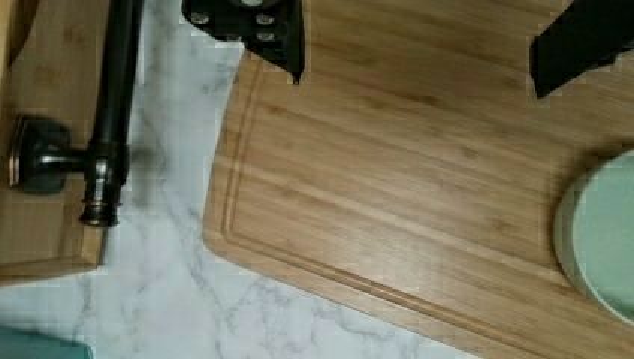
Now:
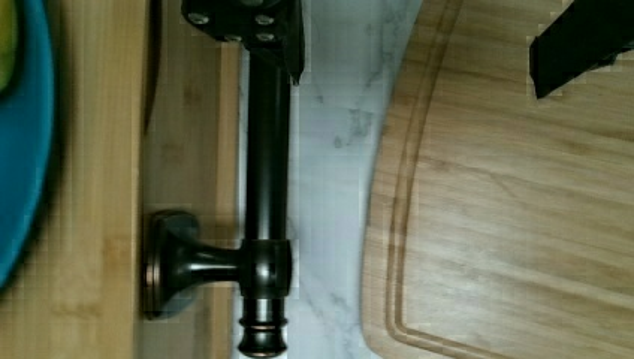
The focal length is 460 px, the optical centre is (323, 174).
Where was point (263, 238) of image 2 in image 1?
[105, 141]
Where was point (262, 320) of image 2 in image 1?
[98, 199]
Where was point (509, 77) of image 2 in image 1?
[331, 45]
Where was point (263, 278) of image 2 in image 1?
[102, 169]
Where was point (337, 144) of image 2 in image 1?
[204, 91]
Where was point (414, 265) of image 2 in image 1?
[247, 186]
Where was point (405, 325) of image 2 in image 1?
[236, 231]
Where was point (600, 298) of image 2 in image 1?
[381, 218]
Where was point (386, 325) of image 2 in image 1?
[221, 230]
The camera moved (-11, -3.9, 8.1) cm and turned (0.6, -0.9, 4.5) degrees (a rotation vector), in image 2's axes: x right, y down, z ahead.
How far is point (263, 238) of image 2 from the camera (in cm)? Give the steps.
In image 1: (105, 141)
Lens distortion: small
Corrected for the turn = (105, 141) rotated by (-0.6, 0.9, -4.5) degrees = (112, 163)
Shift in x = 112 - 263 = -151 px
Pixels from centre = 112 - 323 = -211 px
Depth = (focal length * move right - pixels from centre * move ahead) / shift = (460 * (-11) - (-211) * 8.1) / (-151) = (-5060 - (-1709.1)) / (-151) = -3350.9 / (-151) = 22.2 cm
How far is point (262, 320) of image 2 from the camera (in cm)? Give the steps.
In image 1: (98, 199)
Lens distortion: small
Corrected for the turn = (98, 199) rotated by (-0.6, 0.9, -4.5) degrees = (110, 221)
Shift in x = 110 - 262 = -152 px
Pixels from centre = 110 - 323 = -213 px
Depth = (focal length * move right - pixels from centre * move ahead) / shift = (460 * (-11) - (-213) * 8.1) / (-152) = (-5060 - (-1725.3)) / (-152) = -3334.7 / (-152) = 21.9 cm
